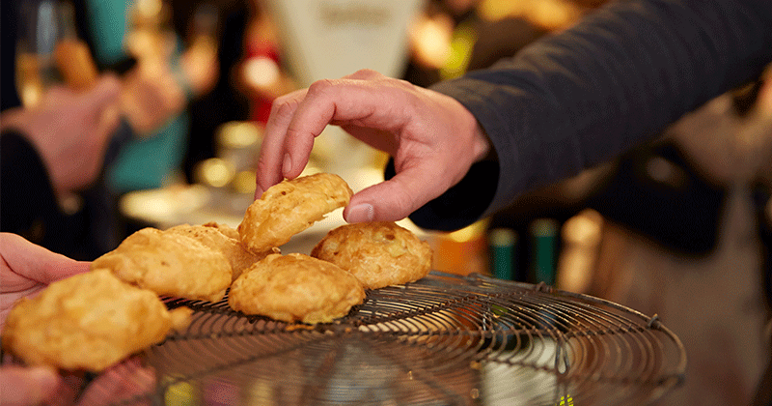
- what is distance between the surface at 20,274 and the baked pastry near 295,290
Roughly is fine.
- 15 centimeters.
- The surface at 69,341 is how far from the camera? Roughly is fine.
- 31 centimeters.
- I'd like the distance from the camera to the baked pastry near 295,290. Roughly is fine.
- 36 centimeters.
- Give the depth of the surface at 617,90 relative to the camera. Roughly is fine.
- 50 centimeters.
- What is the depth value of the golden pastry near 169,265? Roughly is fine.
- 36 centimeters.
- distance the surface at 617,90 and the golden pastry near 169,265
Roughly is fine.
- 31 centimeters.
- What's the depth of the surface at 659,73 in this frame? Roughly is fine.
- 52 centimeters.
